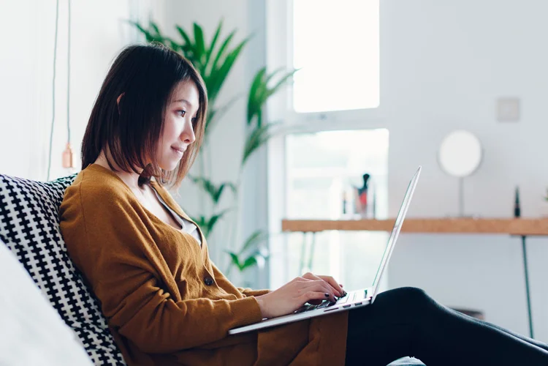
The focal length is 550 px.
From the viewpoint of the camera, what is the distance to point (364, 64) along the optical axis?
288 cm

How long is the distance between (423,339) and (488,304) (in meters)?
1.69

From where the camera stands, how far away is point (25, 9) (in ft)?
6.68

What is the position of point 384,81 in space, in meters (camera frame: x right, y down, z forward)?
(0.55, -0.51, 2.77)

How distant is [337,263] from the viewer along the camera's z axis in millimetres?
2928

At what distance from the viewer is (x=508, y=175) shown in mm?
2547

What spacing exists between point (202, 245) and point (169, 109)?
1.12 ft

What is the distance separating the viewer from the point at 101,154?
1.25m

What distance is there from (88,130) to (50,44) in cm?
110

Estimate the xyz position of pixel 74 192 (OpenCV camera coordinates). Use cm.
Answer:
(-40, 2, 112)

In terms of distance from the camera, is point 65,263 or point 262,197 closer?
point 65,263

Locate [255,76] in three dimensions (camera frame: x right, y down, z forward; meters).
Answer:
(-0.09, -0.54, 2.82)

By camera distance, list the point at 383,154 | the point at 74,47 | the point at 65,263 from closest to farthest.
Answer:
1. the point at 65,263
2. the point at 74,47
3. the point at 383,154

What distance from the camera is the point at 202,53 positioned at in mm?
2684

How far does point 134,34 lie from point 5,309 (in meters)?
2.53

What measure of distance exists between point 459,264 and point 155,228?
6.17 ft

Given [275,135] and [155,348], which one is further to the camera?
[275,135]

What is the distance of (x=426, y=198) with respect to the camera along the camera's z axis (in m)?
2.67

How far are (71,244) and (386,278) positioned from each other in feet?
6.61

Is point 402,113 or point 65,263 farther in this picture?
point 402,113

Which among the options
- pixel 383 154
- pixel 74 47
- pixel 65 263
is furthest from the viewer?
pixel 383 154

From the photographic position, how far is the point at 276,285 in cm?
297

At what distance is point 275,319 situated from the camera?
1.05m
